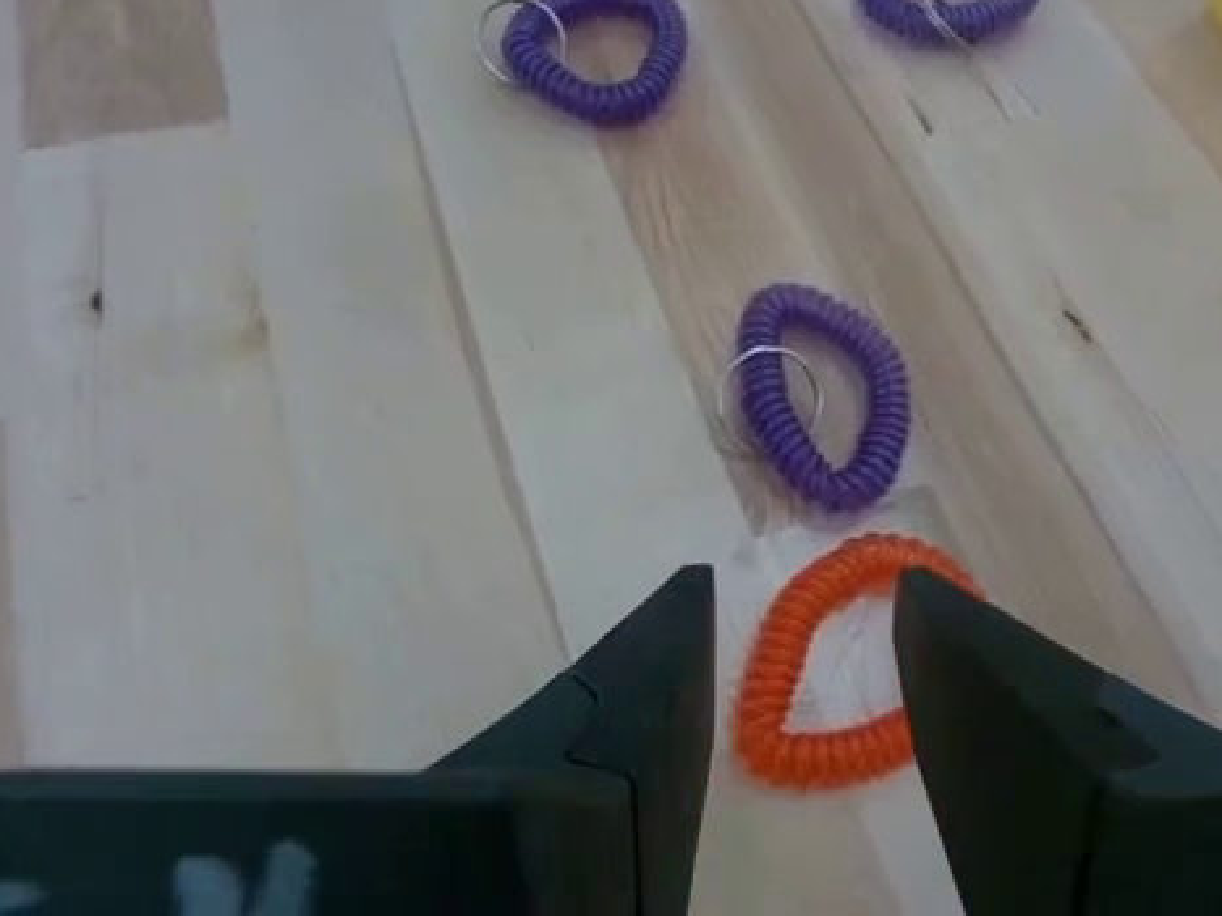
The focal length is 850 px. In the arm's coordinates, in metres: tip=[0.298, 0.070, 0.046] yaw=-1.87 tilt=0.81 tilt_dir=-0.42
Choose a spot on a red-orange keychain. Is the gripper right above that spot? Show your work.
Red-orange keychain: at (830, 660)
Spot straight below the gripper: (743, 676)
Gap right in the picture ≈ 0.017 m
Gap up in the picture ≈ 0.004 m
Picture right, in the arm's axes = (cos(yaw), sin(yaw)) = (cos(-1.87), sin(-1.87)) = (-0.295, -0.956)
Picture up, in the arm's axes = (-sin(yaw), cos(yaw)) = (0.956, -0.295)
Move = gap right × picture right + gap up × picture up = 0.017 × (-0.295, -0.956) + 0.004 × (0.956, -0.295) = (-0.001, -0.017) m
Goal = tip + move = (0.298, 0.070) + (-0.001, -0.017) = (0.297, 0.053) m
Distance to move = √((-0.001)² + (-0.017)²) = 0.017 m
Lined up (within 0.02 m)? 0.017 < 0.02, so yes
